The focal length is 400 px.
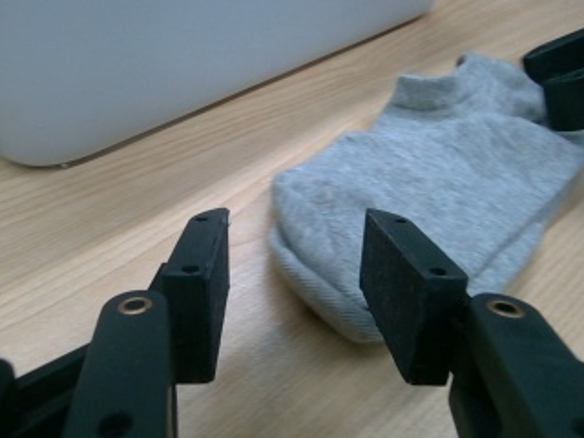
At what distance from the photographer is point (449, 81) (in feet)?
0.589

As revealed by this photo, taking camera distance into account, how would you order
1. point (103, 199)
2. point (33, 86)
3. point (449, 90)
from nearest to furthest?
point (33, 86)
point (103, 199)
point (449, 90)

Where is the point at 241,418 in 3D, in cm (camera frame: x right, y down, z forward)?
(-1.4, 5.6, 10.9)

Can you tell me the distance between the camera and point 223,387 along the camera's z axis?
11.3cm

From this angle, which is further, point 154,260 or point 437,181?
point 437,181

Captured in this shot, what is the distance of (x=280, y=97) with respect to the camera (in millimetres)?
206

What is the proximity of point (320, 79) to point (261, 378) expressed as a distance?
0.165m

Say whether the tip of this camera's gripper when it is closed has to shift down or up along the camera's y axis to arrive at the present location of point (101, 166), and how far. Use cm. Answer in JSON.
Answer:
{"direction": "up", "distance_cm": 3.0}

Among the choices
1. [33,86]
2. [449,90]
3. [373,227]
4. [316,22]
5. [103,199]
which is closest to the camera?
[373,227]

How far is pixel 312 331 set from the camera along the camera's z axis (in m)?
0.128

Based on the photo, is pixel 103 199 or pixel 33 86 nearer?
pixel 33 86

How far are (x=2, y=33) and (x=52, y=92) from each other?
0.077 feet

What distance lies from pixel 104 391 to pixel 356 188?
11.1 centimetres

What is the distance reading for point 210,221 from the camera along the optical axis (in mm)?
92

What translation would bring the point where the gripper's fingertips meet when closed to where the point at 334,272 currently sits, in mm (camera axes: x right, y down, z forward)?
(11, 6, -10)

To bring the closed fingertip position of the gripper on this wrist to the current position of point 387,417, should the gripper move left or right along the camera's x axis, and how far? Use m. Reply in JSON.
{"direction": "right", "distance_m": 0.027}

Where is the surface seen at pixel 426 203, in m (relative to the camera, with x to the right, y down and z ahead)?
(0.048, -0.006, 0.146)

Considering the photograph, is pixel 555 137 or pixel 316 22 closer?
pixel 555 137

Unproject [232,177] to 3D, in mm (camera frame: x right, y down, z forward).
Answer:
(-25, -17, 166)

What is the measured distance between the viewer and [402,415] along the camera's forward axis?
0.115 meters

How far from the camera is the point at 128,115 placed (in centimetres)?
16.1

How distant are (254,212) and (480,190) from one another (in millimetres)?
87

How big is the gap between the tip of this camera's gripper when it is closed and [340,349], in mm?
38

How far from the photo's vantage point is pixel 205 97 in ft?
0.604

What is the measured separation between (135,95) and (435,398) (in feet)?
0.499

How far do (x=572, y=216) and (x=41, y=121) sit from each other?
0.215 m

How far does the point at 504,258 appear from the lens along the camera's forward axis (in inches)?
5.27
